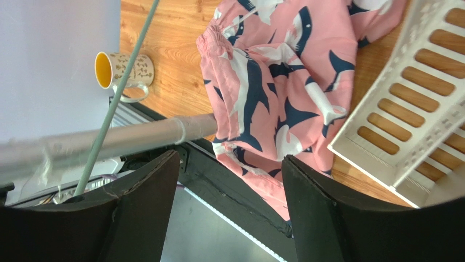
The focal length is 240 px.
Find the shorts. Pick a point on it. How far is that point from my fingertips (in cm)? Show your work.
Where the fingertips would meet: pixel (228, 157), depth ≈ 14.9 cm
Shorts: pixel (273, 82), depth ≈ 32.3 cm
Ahead = object depth − fingertip depth = 32.3 − 14.9 = 17.4 cm
Right of the fingertips ≈ 6.1 cm
Down from the fingertips ≈ -8.3 cm
Straight-line distance = √(ahead² + right² + down²) = √(17.4² + 6.1² + (-8.3)²) = 20.2 cm
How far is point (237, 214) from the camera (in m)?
0.54
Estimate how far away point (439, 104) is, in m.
0.29
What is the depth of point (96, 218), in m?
0.06
